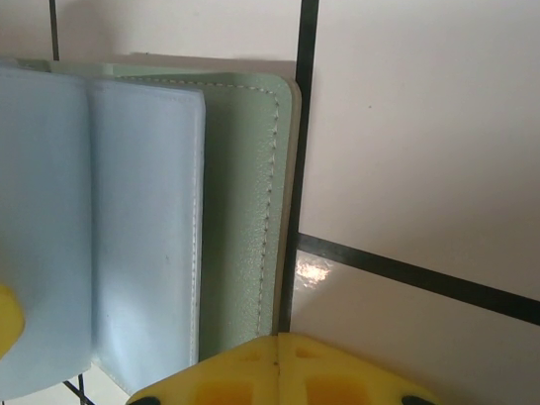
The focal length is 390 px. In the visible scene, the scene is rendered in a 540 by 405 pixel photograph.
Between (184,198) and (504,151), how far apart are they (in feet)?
0.198

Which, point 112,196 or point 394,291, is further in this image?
point 112,196

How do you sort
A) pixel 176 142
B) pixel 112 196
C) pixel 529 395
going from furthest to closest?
pixel 112 196, pixel 176 142, pixel 529 395

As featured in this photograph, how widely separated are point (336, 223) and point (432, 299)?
23 millimetres

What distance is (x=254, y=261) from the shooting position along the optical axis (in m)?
0.091

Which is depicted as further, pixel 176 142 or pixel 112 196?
pixel 112 196

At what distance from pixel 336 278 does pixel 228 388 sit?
1.18 inches

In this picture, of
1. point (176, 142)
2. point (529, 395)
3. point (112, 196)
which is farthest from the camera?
point (112, 196)

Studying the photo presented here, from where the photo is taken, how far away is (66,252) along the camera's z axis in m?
0.109

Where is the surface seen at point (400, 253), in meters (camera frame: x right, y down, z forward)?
(0.024, 0.009, 0.072)

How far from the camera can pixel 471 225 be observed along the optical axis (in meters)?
0.064

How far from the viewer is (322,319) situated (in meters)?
0.085

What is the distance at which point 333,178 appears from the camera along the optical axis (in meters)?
0.077

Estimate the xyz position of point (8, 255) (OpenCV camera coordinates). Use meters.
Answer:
(-0.067, 0.014, 0.100)

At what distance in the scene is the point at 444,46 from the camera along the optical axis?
0.203 feet

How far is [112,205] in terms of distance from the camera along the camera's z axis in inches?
4.16

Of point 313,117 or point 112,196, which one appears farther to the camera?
point 112,196

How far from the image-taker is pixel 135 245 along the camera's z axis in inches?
3.94

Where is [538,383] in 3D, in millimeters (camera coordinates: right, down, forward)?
(43, 29, 62)

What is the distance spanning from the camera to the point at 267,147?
84 mm

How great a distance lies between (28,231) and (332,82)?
85mm

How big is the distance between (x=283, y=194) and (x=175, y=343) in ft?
0.150

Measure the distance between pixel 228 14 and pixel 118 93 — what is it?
0.033 meters
